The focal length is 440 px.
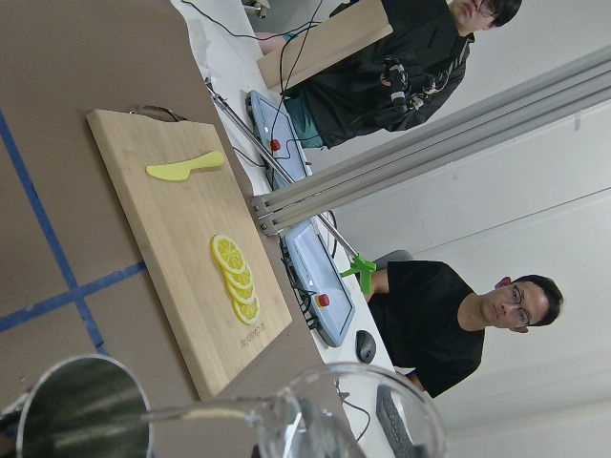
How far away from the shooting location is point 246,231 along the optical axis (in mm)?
654

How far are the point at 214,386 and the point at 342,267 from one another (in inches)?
34.77

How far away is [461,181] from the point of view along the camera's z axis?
245.5cm

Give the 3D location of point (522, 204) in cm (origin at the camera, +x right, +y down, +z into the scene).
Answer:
(116.1, -12.3, 237.1)

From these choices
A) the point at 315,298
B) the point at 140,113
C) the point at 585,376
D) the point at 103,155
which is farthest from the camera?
the point at 585,376

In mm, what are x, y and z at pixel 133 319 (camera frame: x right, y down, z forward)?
(-169, 89, 429)

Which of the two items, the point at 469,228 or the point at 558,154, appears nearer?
the point at 558,154

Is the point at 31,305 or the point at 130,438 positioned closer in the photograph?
the point at 130,438

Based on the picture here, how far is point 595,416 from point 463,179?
4.368 feet

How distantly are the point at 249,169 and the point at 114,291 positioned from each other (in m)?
0.631

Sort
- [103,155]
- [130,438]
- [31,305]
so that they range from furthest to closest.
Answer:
[103,155] > [31,305] > [130,438]

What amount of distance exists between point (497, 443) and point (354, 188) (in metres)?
2.139

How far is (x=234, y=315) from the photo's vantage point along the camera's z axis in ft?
1.813

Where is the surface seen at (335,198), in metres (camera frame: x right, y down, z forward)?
(0.045, -0.044, 0.680)

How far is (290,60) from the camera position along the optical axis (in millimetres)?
1299

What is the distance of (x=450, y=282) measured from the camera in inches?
66.12

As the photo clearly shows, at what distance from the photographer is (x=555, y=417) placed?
87.17 inches

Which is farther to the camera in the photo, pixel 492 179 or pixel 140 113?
pixel 492 179

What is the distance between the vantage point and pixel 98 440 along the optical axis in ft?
0.509

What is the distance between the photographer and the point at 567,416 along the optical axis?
218.9 centimetres

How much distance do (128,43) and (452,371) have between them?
1.556 meters

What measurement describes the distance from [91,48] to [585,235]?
247.7cm

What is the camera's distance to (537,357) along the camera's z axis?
249.3 cm
